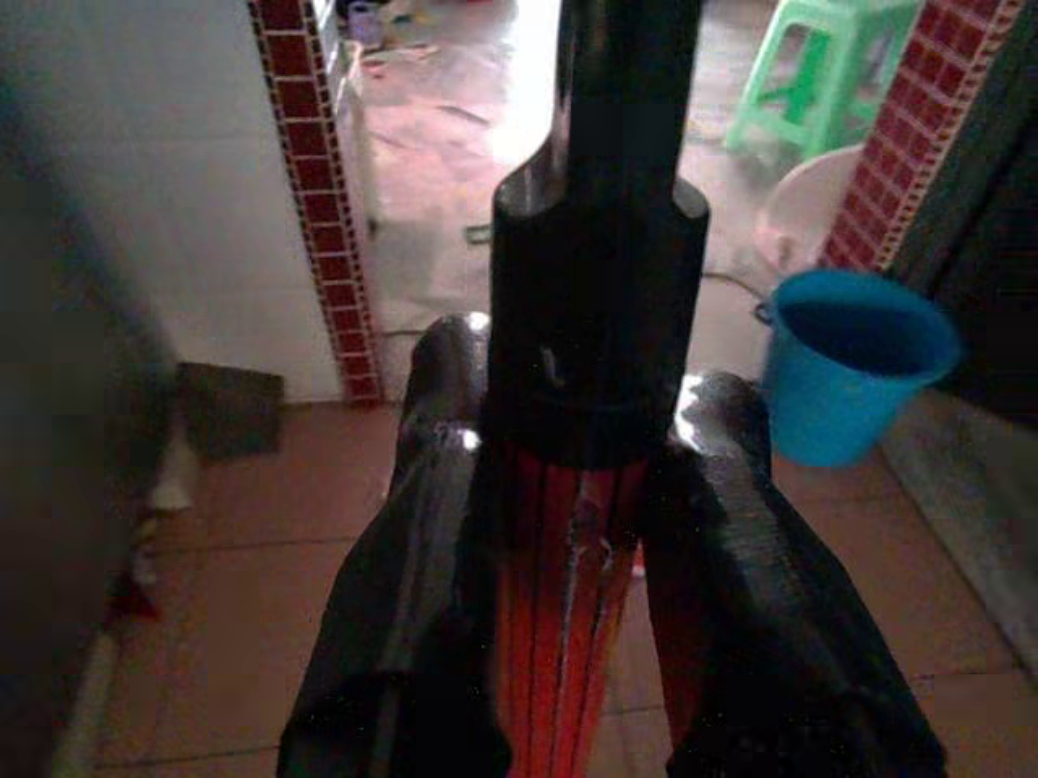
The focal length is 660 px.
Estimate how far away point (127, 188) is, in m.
0.870
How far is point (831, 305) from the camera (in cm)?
110.4
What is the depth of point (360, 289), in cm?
100.0
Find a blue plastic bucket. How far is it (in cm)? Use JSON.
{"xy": [827, 384], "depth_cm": 94.6}
